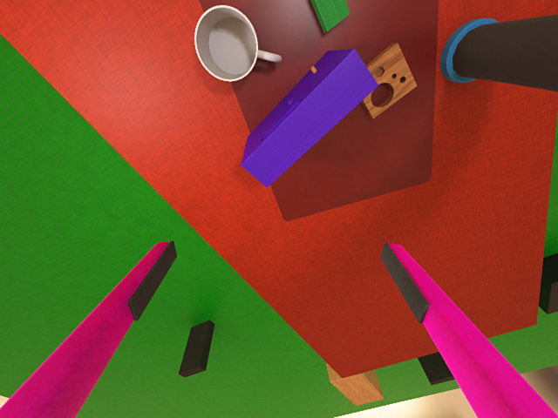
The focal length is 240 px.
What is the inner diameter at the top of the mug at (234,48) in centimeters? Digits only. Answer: 8.1
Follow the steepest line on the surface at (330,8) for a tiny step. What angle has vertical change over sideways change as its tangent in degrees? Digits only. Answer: 29
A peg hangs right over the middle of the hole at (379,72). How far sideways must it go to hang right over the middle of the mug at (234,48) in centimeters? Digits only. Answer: 24.9
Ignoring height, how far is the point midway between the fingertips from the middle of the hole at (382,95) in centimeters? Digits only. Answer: 20.2
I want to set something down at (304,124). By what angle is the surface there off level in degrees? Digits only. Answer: 0
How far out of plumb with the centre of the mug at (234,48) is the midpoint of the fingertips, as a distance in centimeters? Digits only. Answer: 10.2
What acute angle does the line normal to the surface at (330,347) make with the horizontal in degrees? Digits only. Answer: 90
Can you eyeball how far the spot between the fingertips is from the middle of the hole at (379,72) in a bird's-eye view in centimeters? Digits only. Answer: 19.4
